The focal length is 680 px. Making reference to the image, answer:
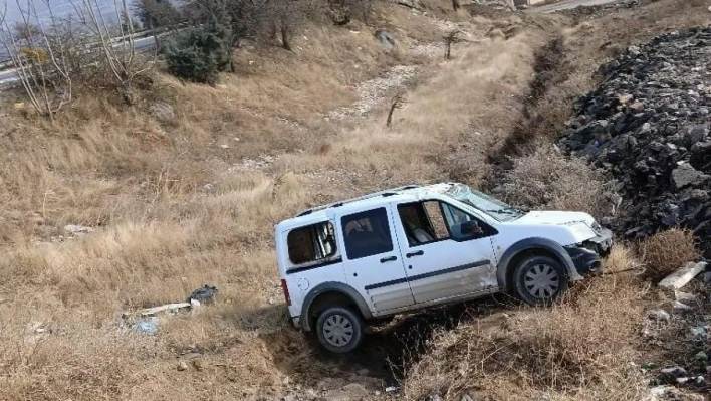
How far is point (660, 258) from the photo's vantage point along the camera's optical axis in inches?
313

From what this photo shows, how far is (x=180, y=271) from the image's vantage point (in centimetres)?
1231

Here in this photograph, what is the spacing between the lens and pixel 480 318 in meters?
7.92

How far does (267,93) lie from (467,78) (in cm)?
847

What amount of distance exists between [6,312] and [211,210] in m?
6.04

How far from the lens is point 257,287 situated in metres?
11.1

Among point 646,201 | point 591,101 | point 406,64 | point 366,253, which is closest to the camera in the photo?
point 366,253

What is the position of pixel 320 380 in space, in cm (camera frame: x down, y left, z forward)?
(213, 41, 802)

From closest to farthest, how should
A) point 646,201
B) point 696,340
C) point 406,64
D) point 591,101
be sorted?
1. point 696,340
2. point 646,201
3. point 591,101
4. point 406,64

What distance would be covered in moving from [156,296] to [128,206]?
6.10 meters

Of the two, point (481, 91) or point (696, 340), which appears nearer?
point (696, 340)

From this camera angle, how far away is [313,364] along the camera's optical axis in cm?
844

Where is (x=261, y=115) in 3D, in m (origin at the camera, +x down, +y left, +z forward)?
(-3.04, 3.35, 24.17)

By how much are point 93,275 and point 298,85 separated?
17448 mm

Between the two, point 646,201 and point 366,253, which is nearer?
point 366,253

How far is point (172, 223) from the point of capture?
15.1 metres

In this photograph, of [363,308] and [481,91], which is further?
[481,91]

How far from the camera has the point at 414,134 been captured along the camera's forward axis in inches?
821

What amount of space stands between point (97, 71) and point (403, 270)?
695 inches

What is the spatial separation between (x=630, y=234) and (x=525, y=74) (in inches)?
829

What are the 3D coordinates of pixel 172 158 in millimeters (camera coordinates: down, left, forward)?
(-1237, 5375, 19891)

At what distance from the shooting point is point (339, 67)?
105ft

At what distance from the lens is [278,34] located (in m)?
32.6
